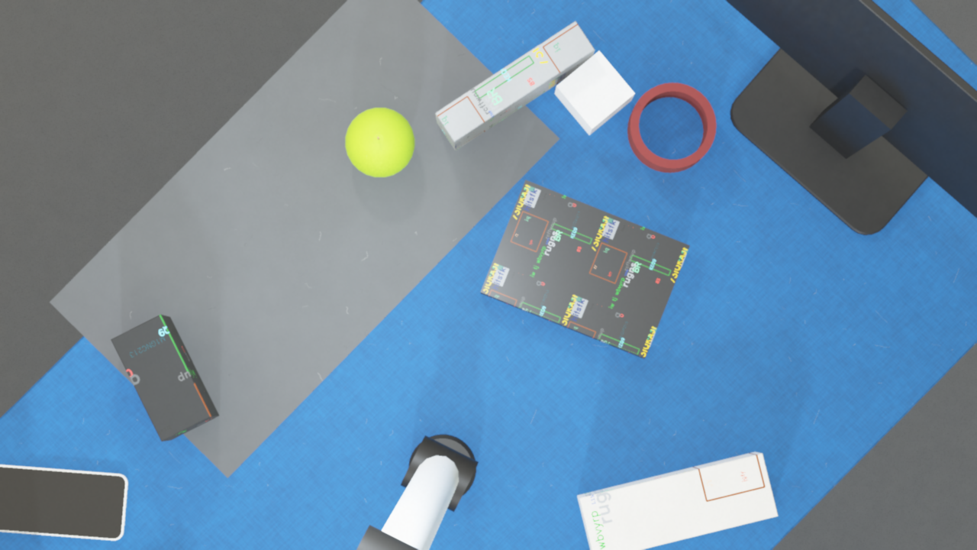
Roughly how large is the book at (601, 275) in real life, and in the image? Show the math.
Physical size ≈ 19.5 cm
Edges: (503, 236), (667, 302)
Size in the image = √((667 - 503)² + (302 - 236)²) = 177 px
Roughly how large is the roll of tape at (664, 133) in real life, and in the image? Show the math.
Physical size ≈ 10.0 cm
Edges: (639, 159), (703, 95)
Size in the image = √((703 - 639)² + (159 - 95)²) = 91 px
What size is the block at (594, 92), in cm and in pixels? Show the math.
Physical size ≈ 6.7 cm
Edges: (570, 112), (617, 73)
Size in the image = √((617 - 570)² + (112 - 73)²) = 61 px
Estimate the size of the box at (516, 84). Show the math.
Physical size ≈ 18.7 cm
Edges: (443, 133), (587, 38)
Size in the image = √((587 - 443)² + (133 - 38)²) = 173 px
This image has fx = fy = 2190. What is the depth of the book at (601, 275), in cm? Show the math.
Distance = focal length · physical size / size in the image = 2190 · 19.5 / 177 = 241.3 cm
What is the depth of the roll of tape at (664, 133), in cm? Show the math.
Distance = focal length · physical size / size in the image = 2190 · 10.0 / 91 = 240.7 cm
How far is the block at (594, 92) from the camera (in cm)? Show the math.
Distance = focal length · physical size / size in the image = 2190 · 6.7 / 61 = 240.5 cm
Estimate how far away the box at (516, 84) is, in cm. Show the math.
Distance = focal length · physical size / size in the image = 2190 · 18.7 / 173 = 236.7 cm
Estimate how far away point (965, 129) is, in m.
2.083
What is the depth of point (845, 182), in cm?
244.8
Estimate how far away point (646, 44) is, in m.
2.466
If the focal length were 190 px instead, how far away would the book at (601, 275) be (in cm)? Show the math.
Distance = focal length · physical size / size in the image = 190 · 19.5 / 177 = 20.9 cm
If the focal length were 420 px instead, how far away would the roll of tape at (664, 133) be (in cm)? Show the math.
Distance = focal length · physical size / size in the image = 420 · 10.0 / 91 = 46.2 cm
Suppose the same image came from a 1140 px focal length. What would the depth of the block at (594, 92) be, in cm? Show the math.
Distance = focal length · physical size / size in the image = 1140 · 6.7 / 61 = 125.2 cm
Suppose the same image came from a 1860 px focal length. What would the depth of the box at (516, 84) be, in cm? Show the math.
Distance = focal length · physical size / size in the image = 1860 · 18.7 / 173 = 201.1 cm
